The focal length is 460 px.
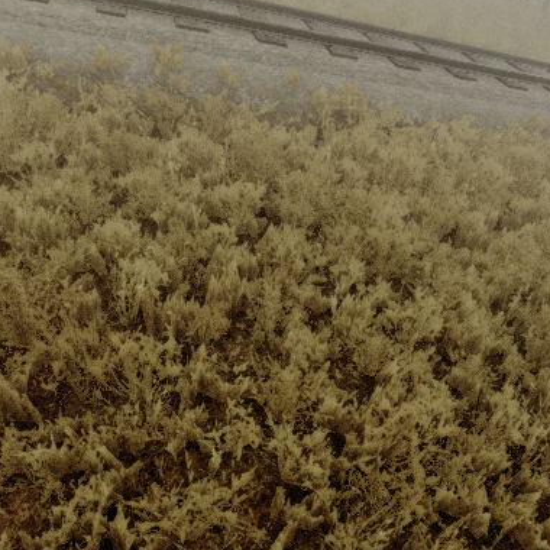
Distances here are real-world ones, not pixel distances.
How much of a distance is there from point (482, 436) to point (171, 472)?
2.35m

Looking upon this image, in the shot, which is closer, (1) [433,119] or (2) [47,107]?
(2) [47,107]

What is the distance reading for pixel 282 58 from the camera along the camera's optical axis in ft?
27.3

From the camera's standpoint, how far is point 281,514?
9.46 feet

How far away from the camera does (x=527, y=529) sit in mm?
2950

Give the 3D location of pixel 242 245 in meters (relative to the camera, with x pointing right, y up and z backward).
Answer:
(-0.31, 0.29, -4.82)

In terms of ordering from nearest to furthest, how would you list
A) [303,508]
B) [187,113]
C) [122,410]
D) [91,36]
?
1. [303,508]
2. [122,410]
3. [187,113]
4. [91,36]

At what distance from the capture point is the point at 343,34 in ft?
33.8

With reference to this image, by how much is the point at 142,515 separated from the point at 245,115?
5.66 m

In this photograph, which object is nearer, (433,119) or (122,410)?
(122,410)

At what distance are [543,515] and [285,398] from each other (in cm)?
219

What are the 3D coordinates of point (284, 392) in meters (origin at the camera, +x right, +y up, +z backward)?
(0.08, -0.86, -3.29)

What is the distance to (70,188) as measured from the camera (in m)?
4.86

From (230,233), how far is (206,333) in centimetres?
158

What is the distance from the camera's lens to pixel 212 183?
5.72 meters

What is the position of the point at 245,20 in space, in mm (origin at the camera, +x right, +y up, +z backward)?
(-468, 4455, -8635)

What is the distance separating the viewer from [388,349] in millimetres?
3747

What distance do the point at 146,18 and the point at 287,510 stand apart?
808 cm

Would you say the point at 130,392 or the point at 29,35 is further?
the point at 29,35

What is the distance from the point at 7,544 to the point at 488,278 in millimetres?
4689

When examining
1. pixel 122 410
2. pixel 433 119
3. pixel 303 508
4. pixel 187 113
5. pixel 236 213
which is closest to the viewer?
pixel 303 508

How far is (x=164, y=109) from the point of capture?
22.7ft

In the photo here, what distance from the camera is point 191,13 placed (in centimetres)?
846
